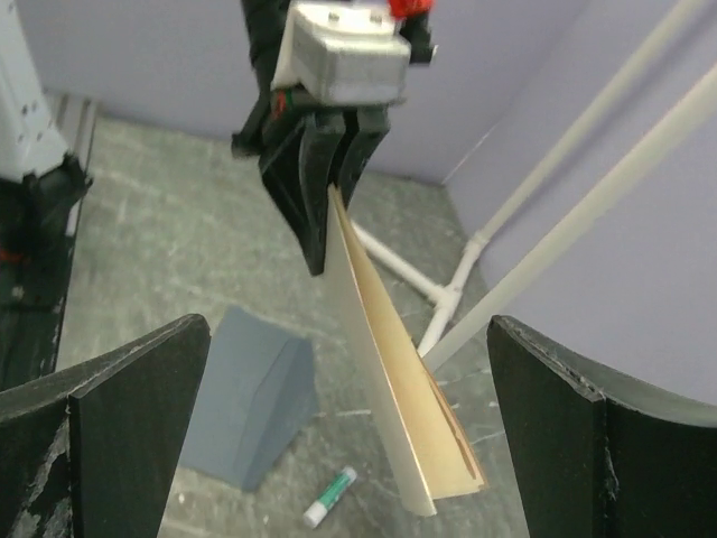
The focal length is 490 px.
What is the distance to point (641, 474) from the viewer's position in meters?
0.067

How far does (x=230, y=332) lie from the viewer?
0.662m

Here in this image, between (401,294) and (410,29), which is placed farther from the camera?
(401,294)

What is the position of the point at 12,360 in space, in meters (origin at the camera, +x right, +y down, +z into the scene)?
(-0.376, 0.099, 0.530)

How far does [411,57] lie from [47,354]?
0.536 metres

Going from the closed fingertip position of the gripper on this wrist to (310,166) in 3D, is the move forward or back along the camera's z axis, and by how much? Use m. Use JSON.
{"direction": "forward", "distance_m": 0.127}

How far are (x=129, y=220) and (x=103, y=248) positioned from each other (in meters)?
0.062

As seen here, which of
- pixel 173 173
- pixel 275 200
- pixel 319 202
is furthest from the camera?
pixel 173 173

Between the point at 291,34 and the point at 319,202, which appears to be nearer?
the point at 291,34

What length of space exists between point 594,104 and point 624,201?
15.7 centimetres

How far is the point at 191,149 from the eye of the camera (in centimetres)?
83.5

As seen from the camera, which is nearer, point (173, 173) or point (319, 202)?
point (319, 202)

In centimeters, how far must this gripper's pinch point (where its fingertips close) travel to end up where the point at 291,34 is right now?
14.5

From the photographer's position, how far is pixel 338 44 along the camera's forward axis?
0.196 meters

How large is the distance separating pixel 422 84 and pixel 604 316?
0.512m

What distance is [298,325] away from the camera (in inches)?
28.20

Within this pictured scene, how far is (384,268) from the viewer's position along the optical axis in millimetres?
862

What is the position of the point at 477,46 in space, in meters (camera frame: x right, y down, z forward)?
(0.212, -0.394, 0.853)

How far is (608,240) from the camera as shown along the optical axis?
0.749 meters

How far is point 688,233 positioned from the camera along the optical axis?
2.108 feet

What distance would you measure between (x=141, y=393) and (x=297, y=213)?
220mm

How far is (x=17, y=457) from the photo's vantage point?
0.070m

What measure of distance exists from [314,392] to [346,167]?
442 millimetres

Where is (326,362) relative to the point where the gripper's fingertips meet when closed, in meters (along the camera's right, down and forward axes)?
(-0.042, 0.116, 0.550)

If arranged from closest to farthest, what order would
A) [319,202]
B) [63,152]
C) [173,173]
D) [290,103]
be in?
[290,103] < [319,202] < [63,152] < [173,173]

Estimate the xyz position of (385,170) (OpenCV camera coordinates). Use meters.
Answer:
(0.060, -0.214, 1.062)

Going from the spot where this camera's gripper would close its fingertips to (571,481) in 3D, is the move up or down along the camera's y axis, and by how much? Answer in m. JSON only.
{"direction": "down", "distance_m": 0.022}
